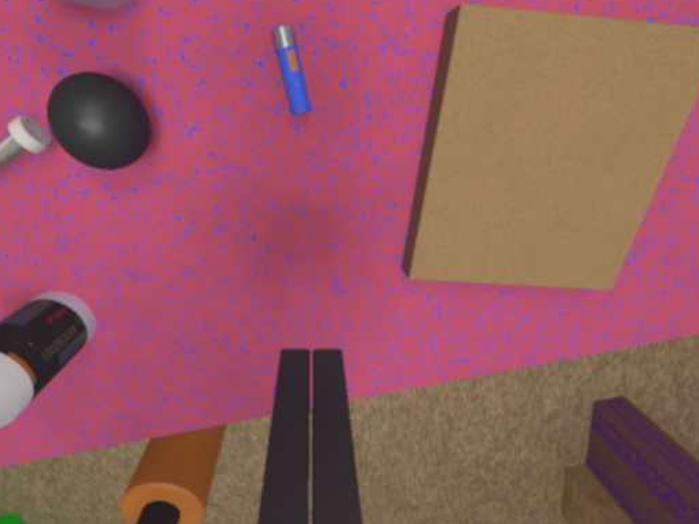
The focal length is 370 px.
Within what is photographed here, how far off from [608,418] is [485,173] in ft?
5.454

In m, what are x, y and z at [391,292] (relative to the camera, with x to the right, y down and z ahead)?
(0.035, 0.028, 0.326)

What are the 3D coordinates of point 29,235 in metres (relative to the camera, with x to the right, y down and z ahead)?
(-0.253, -0.020, 0.272)

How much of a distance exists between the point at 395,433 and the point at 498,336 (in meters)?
1.347

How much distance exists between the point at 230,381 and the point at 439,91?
29.7cm

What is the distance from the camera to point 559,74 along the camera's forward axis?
0.255m

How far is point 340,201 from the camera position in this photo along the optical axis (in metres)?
0.293

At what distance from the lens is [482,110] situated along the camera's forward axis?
0.256 m

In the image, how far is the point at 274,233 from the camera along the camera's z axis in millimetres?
295

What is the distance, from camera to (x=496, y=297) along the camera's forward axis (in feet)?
1.114

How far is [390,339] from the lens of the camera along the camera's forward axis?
1.125 ft

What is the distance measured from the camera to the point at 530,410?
155.8 centimetres

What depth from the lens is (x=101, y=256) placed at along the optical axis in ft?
0.932

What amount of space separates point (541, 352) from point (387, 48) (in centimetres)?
29.8

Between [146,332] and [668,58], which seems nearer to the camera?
[668,58]
